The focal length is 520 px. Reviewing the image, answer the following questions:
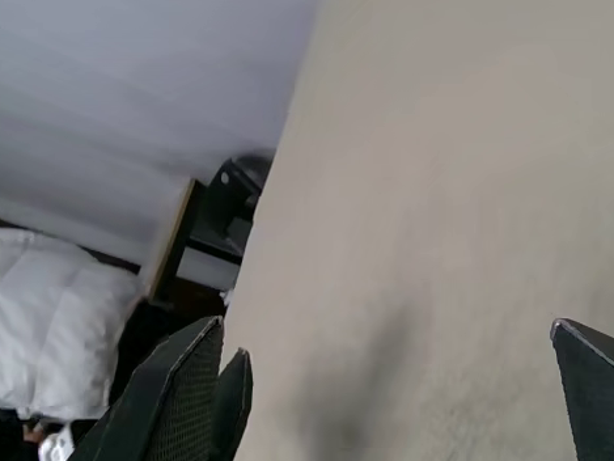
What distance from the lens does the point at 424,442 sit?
23.0cm

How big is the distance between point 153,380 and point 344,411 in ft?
0.831

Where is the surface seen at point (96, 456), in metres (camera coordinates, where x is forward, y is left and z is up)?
(0.066, 0.027, -0.029)

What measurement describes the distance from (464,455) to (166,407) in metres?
0.170

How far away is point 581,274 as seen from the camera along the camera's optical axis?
0.183 meters

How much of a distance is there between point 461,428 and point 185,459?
0.540ft

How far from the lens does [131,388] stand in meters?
0.077

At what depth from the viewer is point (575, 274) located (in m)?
0.186

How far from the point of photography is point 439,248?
0.276 m

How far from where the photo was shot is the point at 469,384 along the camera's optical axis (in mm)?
216

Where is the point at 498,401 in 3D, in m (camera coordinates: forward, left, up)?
(0.198, -0.075, -0.067)

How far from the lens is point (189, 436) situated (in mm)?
80

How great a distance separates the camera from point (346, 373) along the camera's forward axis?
1.065 ft

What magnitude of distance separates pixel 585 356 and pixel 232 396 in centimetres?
19.8

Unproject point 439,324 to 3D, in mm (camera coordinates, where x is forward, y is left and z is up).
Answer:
(252, -65, -46)

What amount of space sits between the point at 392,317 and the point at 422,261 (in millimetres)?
38

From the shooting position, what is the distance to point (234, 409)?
0.253 meters

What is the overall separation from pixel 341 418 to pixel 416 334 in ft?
0.273
